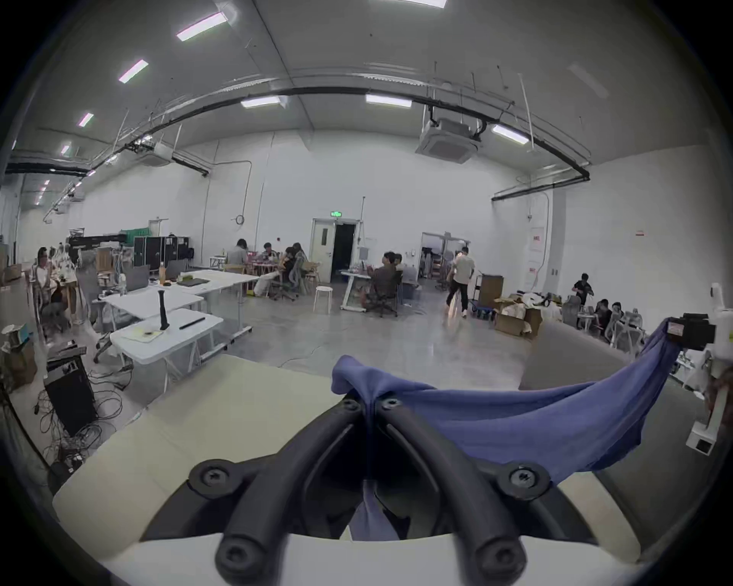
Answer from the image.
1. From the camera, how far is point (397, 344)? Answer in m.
3.03
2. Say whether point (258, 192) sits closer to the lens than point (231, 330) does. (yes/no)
No
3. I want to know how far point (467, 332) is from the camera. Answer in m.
3.96
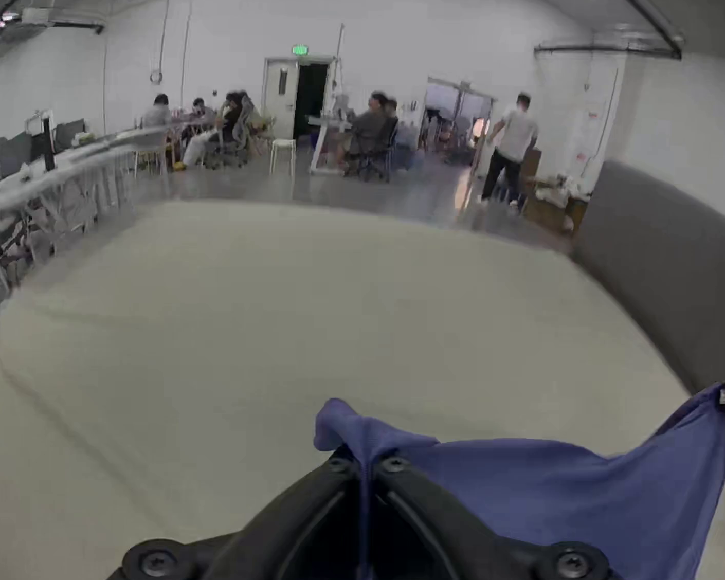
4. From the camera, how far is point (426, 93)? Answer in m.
5.52
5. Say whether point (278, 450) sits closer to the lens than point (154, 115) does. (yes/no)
Yes
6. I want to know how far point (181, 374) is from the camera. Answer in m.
0.37
